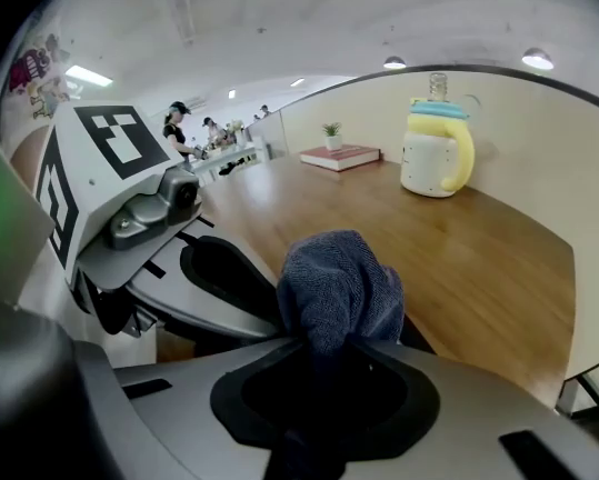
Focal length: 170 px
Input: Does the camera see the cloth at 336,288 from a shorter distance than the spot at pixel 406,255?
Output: Yes
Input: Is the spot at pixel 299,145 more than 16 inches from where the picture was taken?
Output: Yes
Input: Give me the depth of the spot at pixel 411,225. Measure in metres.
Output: 0.201 metres
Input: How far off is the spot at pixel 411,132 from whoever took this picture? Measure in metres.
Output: 0.224 metres
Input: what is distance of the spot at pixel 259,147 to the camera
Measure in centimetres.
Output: 132.4 centimetres
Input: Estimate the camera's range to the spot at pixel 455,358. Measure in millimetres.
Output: 73 millimetres
